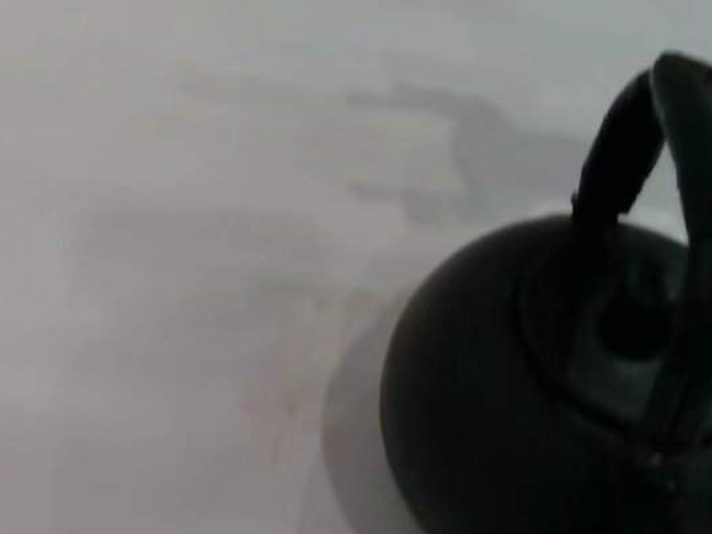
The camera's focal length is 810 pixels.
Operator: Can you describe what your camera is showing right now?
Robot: A dark, rounded teapot or kettle with an arched handle sits at the right on a pale, smudged surface, with shadows falling beside it, and the view is blurry.
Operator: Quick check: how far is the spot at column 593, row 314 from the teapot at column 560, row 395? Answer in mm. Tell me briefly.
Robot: About 28 millimeters.
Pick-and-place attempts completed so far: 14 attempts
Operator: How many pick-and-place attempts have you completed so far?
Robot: I've completed 14 attempts so far.
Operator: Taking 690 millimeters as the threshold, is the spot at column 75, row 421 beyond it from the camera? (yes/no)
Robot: no
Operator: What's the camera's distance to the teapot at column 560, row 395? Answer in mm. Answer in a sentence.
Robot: It's roughly 222 millimeters from the lens.
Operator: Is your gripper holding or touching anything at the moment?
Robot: I can't see my gripper in this view, so I can't tell whether it's holding or touching anything.
